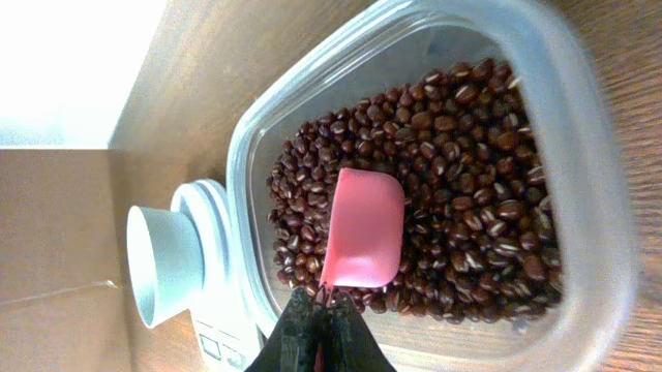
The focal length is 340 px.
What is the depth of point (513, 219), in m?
0.103
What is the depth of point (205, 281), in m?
0.324
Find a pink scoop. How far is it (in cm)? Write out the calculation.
Location: (362, 261)
Endpoints: (357, 287), (376, 172)
Apparent span = sqrt((376 - 357)^2 + (287 - 172)^2) = 117 px
True span ≈ 4.1 cm
Distance from the camera = focal length * true span / apparent span = 340 * 4.1 / 117 = 11.9 cm
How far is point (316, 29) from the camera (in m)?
0.237
